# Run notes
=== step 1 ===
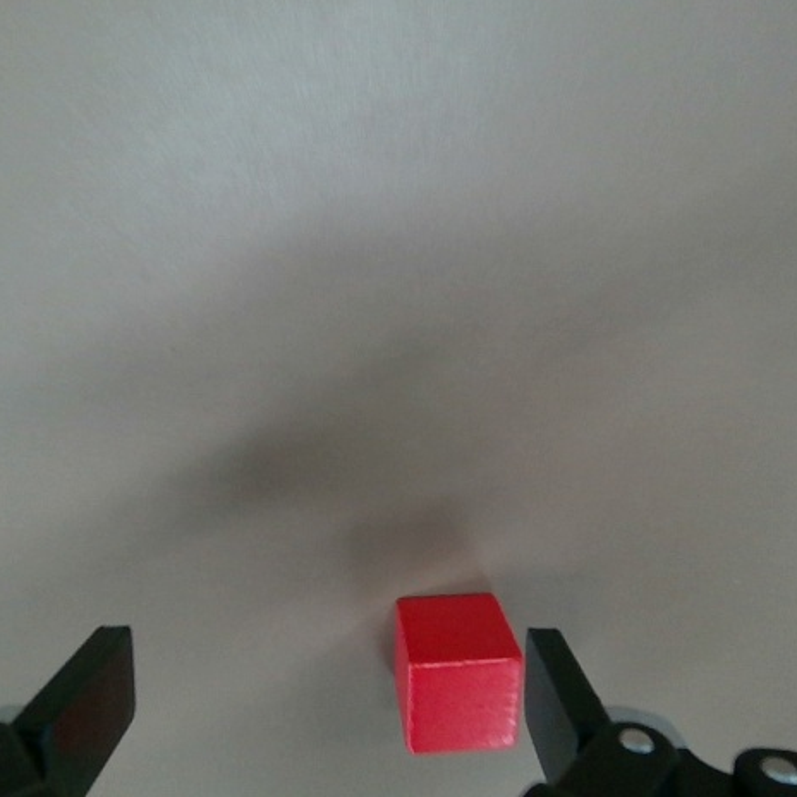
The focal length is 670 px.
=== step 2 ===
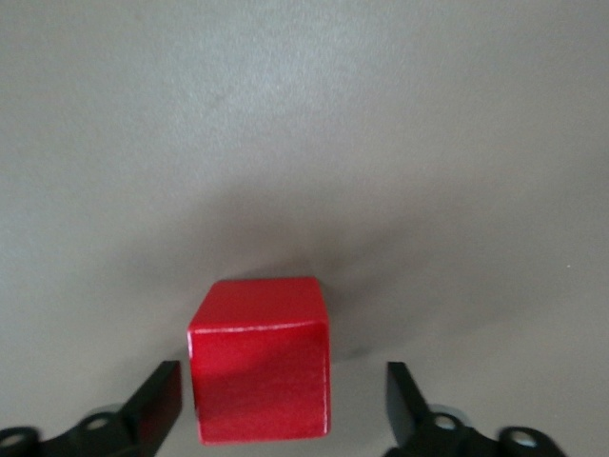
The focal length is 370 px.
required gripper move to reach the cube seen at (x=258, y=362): left by 0.2 inches, up by 0.9 inches and back by 1.5 inches
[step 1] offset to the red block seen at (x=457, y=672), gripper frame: right by 1.8 inches, down by 2.7 inches and forward by 4.5 inches
